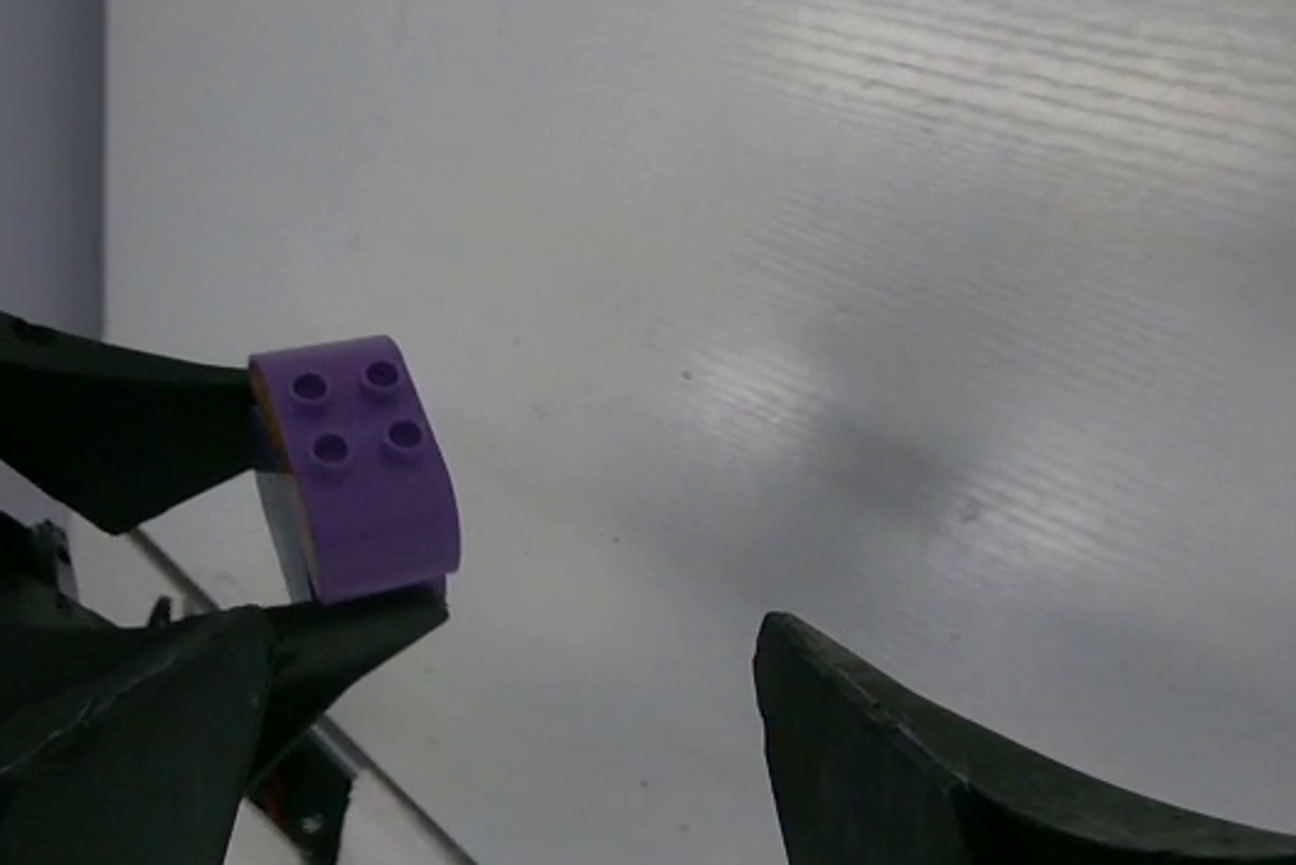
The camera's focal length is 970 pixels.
need width of the purple lego
Answer in inches.
1.2
Please report the distance between the lens and the purple lego. Answer in inches.
8.1
The length of the purple lego is what in inches?
2.2
